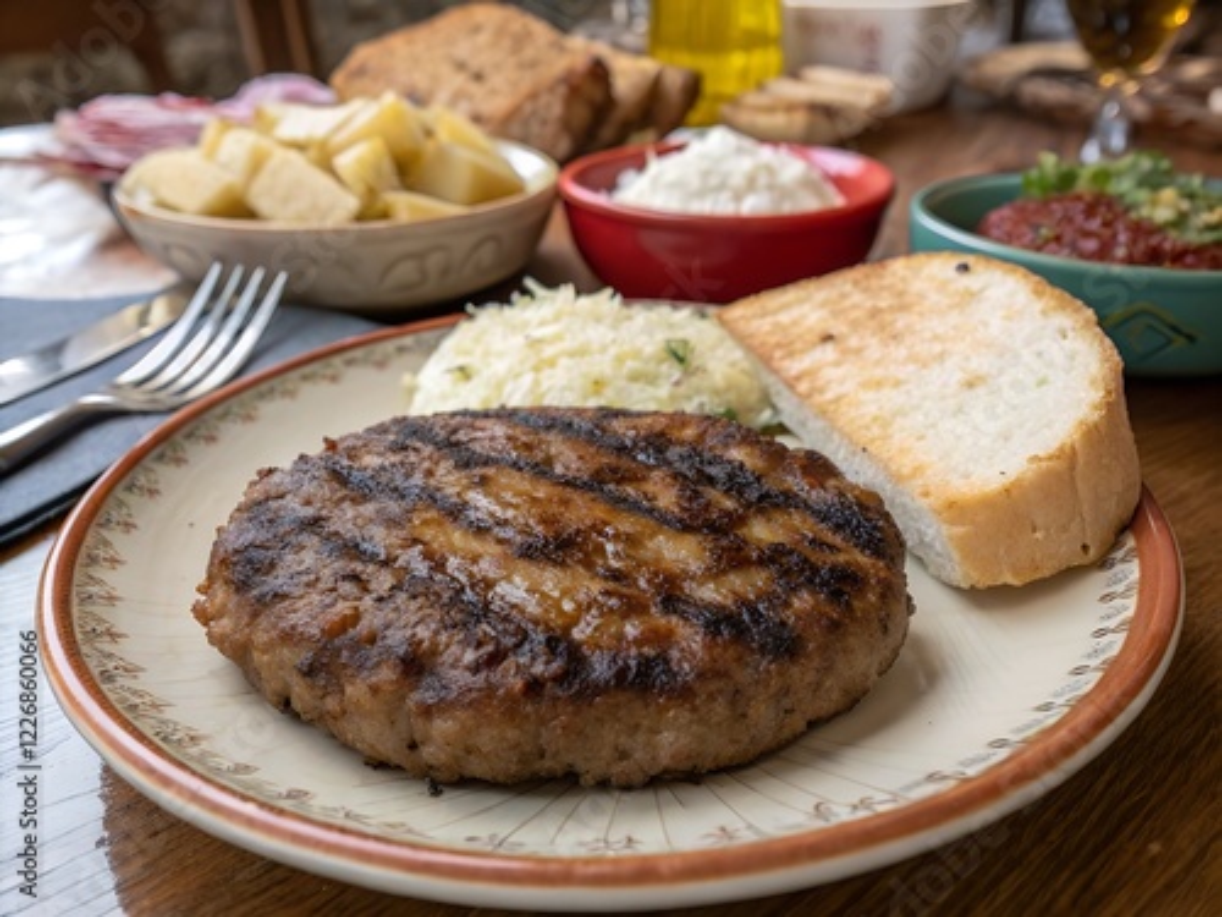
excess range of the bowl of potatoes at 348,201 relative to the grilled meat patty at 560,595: 20.5 cm
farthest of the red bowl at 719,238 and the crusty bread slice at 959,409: the red bowl
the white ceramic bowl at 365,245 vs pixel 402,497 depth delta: 16.8 cm
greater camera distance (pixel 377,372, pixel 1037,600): pixel 377,372
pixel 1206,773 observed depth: 40.8 cm
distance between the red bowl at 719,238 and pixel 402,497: 20.8 cm
